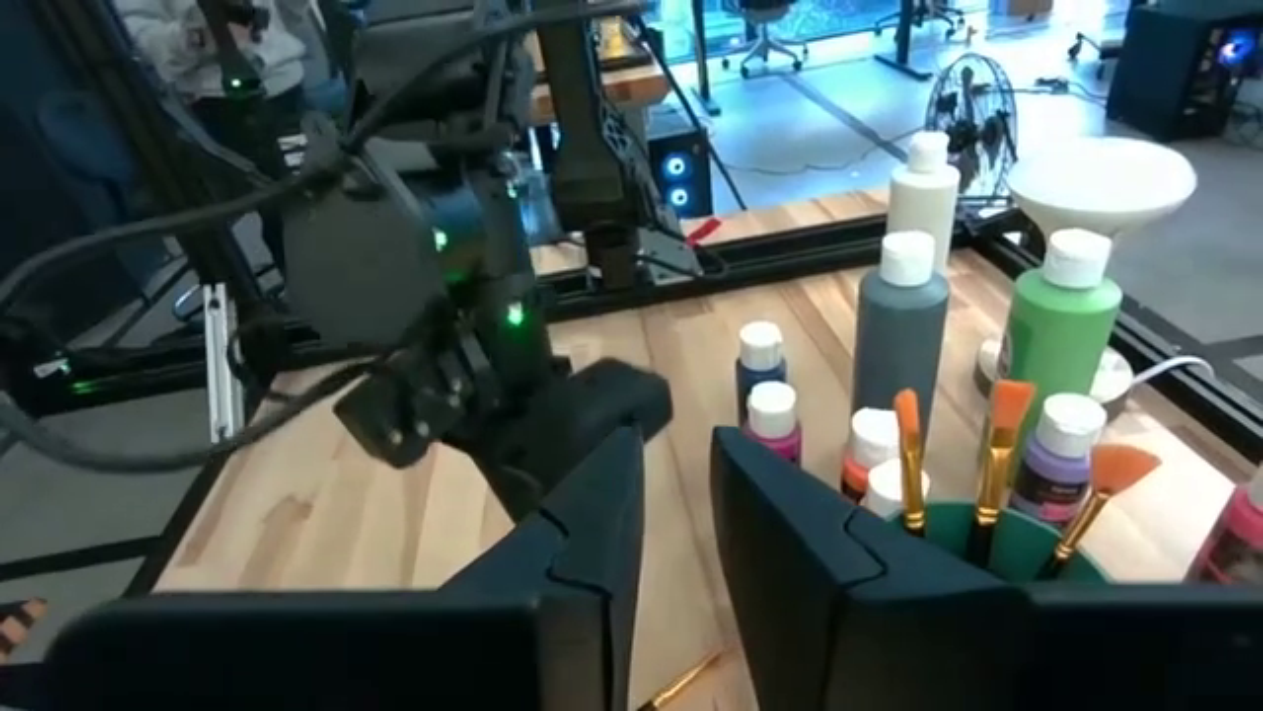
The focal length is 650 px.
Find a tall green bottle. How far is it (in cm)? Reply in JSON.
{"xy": [1062, 313], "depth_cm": 33.3}
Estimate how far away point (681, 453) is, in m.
0.475
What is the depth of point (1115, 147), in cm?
38.5
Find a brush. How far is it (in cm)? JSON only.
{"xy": [1125, 463], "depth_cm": 22.2}
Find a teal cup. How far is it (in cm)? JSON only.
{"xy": [1023, 542], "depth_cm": 25.2}
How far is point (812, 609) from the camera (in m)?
0.067
